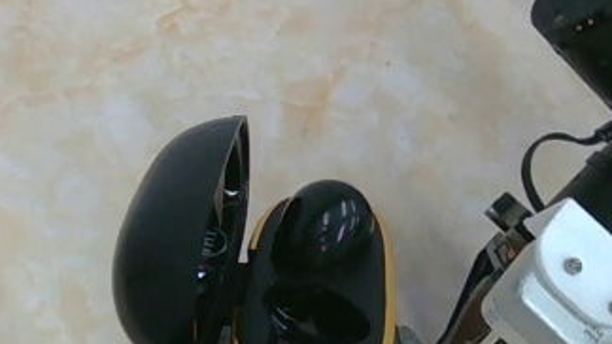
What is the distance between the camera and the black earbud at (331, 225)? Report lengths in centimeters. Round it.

It's 12 centimeters away.

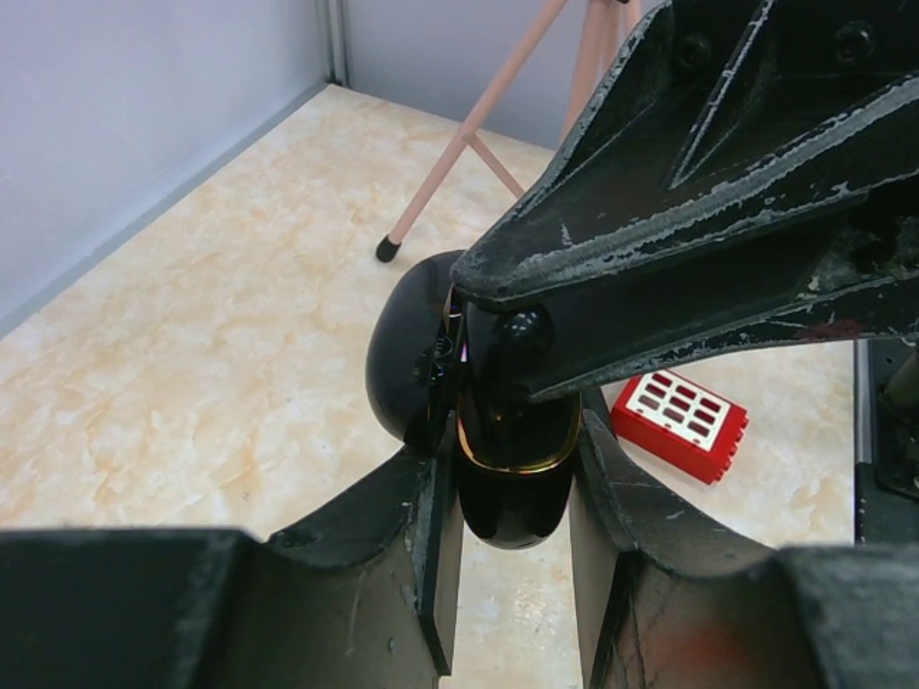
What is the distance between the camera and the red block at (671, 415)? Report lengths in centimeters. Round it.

It's 50 centimeters away.

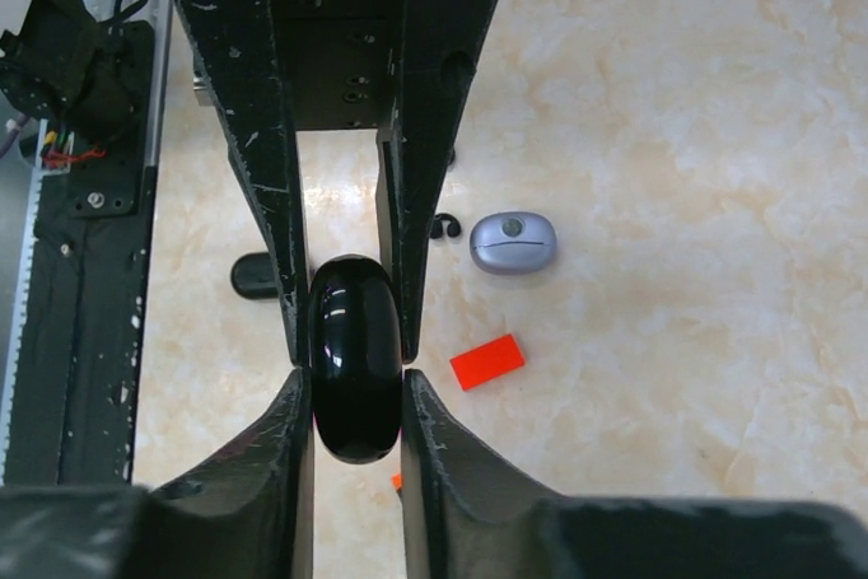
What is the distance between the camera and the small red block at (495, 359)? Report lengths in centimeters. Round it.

It's 41 centimeters away.

